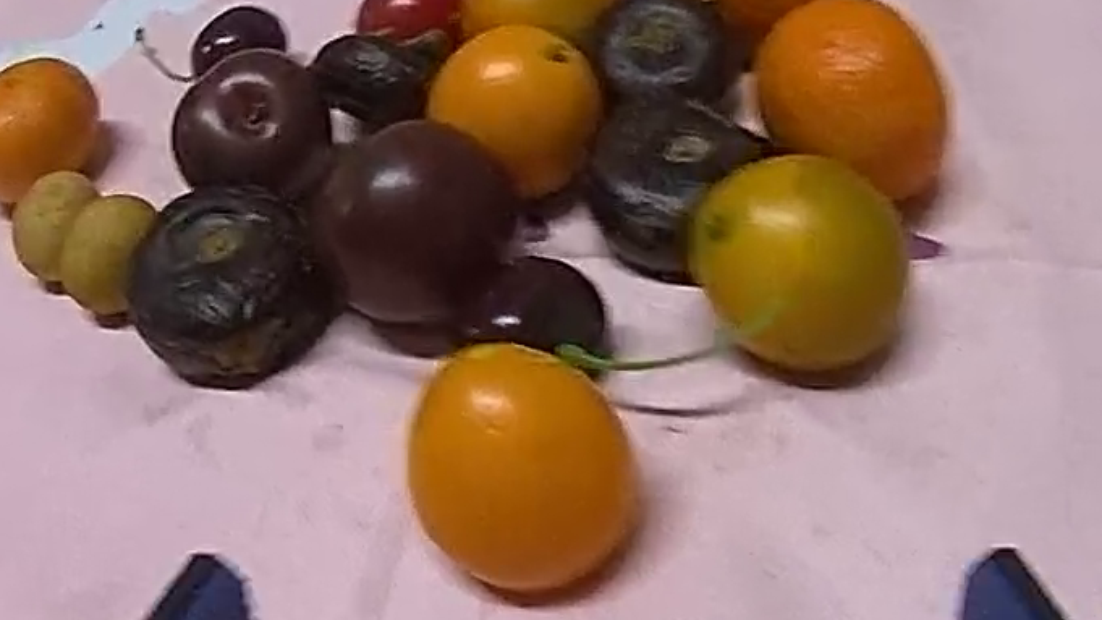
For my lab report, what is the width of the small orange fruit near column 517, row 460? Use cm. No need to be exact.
4
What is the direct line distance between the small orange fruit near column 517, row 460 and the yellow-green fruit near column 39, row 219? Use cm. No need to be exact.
15
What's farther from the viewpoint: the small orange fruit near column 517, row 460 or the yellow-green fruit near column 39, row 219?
yellow-green fruit
